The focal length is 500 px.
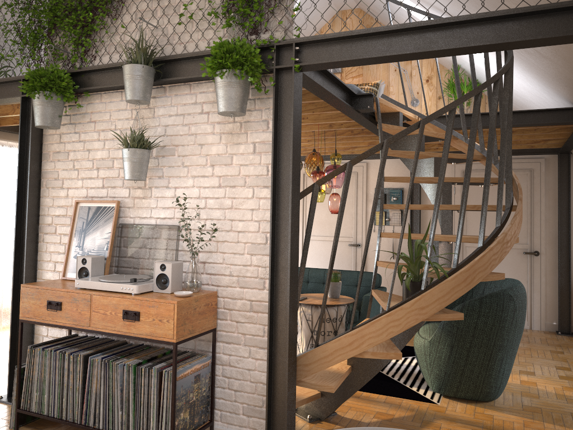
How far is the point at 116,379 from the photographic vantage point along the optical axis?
2956mm

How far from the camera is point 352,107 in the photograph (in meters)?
4.10

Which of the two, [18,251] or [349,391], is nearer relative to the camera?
[349,391]

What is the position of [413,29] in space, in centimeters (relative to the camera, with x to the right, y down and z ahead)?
(70, -90, 272)

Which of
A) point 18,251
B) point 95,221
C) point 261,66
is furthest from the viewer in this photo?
point 18,251

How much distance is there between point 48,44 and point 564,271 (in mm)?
6430

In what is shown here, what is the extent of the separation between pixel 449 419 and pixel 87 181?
3196 mm

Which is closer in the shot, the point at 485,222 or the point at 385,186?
the point at 485,222

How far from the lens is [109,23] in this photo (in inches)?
146

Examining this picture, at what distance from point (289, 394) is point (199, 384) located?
0.56 metres

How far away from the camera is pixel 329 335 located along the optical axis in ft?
15.8

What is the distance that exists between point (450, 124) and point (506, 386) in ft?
8.61

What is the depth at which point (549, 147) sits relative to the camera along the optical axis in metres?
6.23

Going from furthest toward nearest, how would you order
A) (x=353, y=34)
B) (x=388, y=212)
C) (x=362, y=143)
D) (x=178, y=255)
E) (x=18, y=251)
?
(x=388, y=212)
(x=362, y=143)
(x=18, y=251)
(x=178, y=255)
(x=353, y=34)

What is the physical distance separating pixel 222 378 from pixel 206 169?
1352 millimetres

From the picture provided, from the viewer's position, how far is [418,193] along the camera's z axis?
7.28 metres

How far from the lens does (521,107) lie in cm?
615

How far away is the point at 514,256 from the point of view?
267 inches

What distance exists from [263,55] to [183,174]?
3.15 ft

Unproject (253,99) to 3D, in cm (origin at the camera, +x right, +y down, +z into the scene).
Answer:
(-21, -60, 317)

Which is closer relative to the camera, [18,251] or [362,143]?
[18,251]

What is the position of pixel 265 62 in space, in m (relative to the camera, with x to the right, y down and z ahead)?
(-0.13, -0.82, 3.11)

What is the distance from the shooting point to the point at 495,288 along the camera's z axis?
4390 mm
